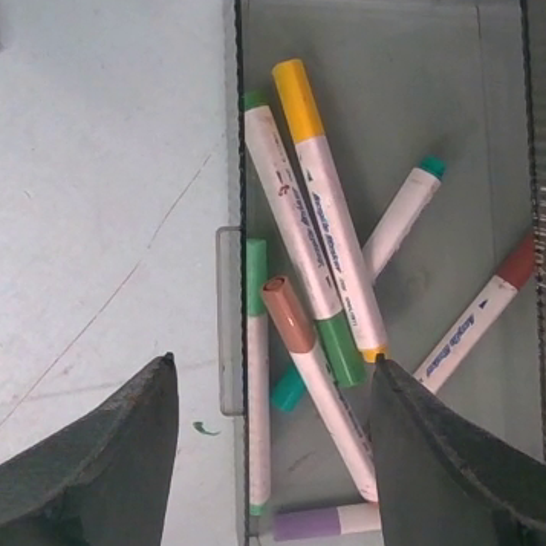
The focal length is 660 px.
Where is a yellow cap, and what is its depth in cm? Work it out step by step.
Location: (291, 72)
Endpoints: (285, 61), (309, 138)
Size in pixels = √((309 - 285)² + (138 - 61)²) = 81 px
Actual size ≈ 3.0 cm
Distance = focal length · actual size / size in pixels = 660 · 3.0 / 81 = 24.4 cm
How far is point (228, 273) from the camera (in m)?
0.280
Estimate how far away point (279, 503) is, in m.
0.307
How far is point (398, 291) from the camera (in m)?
0.294
